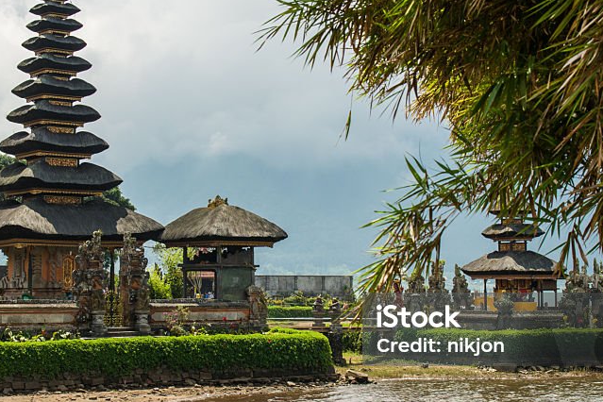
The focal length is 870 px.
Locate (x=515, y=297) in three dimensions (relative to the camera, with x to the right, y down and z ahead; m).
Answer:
(10.25, 4.64, 42.02)

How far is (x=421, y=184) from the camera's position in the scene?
6.18 metres

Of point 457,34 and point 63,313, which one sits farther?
point 63,313

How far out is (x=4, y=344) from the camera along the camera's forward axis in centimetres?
2280

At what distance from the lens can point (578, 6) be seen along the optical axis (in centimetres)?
506

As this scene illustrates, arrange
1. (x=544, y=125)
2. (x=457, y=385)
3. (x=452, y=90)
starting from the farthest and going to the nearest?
(x=457, y=385)
(x=452, y=90)
(x=544, y=125)

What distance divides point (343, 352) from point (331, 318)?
111 inches

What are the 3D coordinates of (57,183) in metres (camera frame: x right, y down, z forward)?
(-10.46, -0.75, 36.90)

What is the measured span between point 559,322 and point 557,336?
8.67ft

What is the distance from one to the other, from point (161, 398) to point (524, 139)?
62.9 feet

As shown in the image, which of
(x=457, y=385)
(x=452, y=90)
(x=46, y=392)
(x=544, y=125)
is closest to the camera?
(x=544, y=125)

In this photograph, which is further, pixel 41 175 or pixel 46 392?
pixel 41 175

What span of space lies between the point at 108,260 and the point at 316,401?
5076cm

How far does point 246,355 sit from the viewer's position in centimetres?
2703

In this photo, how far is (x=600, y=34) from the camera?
4.69 meters

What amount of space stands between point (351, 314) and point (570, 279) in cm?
3512

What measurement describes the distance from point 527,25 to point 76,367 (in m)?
20.1

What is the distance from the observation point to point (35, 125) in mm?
38909

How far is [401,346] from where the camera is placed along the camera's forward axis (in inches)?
1423

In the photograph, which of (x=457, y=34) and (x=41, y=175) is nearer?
(x=457, y=34)

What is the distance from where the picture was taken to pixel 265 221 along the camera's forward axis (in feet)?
115

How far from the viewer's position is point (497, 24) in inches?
243

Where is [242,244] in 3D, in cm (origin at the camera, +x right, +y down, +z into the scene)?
(-220, 165, 3257)
